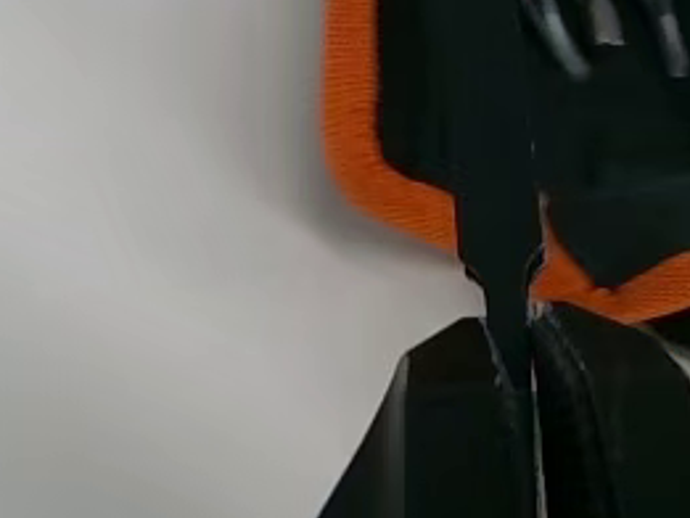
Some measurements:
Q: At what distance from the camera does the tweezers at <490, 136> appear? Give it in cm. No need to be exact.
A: roughly 11 centimetres
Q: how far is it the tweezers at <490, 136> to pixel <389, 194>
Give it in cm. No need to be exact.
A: roughly 7 centimetres
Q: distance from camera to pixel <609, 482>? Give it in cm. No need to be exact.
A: roughly 7 centimetres
